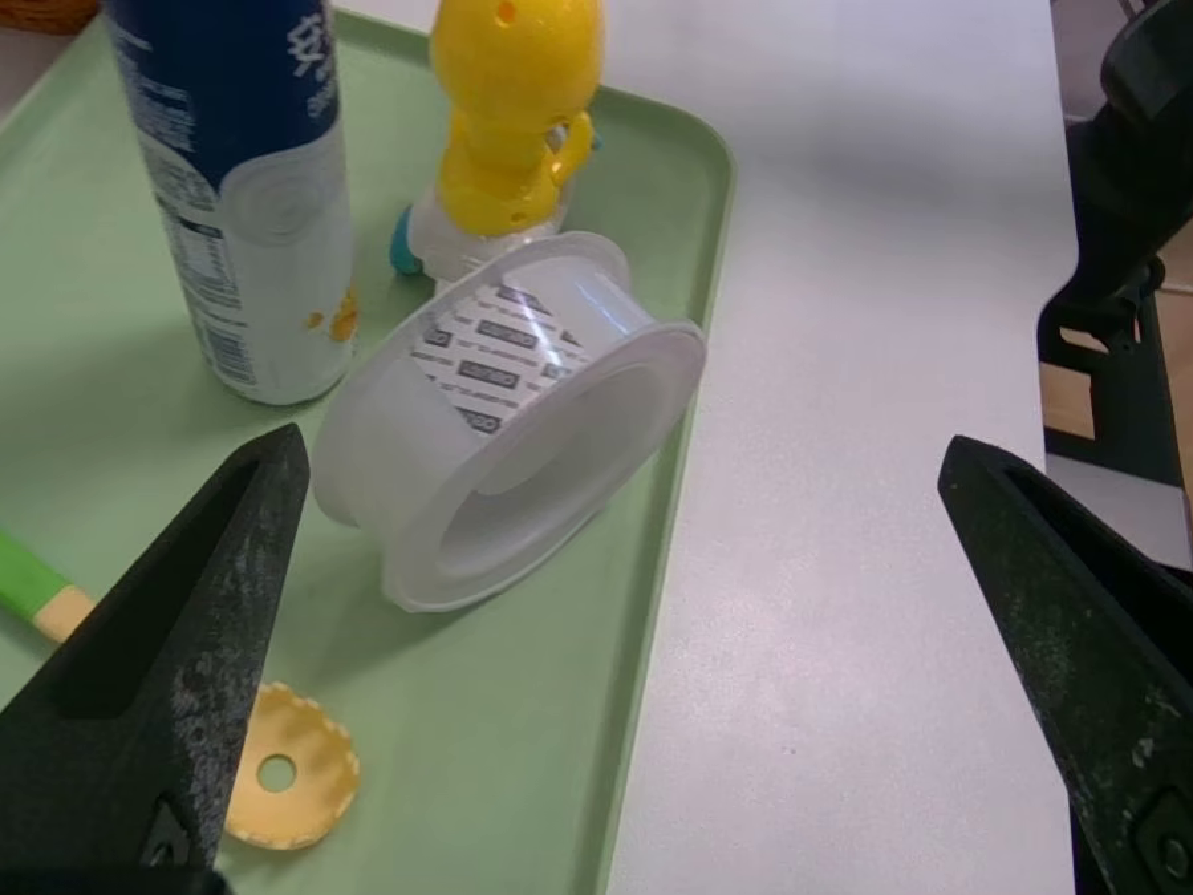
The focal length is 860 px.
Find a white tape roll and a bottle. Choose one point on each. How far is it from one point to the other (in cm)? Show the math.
White tape roll: pixel (506, 409), depth ≈ 18.4 cm
Bottle: pixel (228, 68), depth ≈ 17.7 cm
Difference in the image plane ≈ 9.1 cm
Depth difference = 18.4 - 17.7 = 0.7 cm
Total distance = √(difference in the image plane² + depth difference²) = √(9.1² + 0.7²) = 9.1 cm
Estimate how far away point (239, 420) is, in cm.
28.0
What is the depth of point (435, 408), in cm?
18.8
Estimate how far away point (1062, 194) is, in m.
0.41
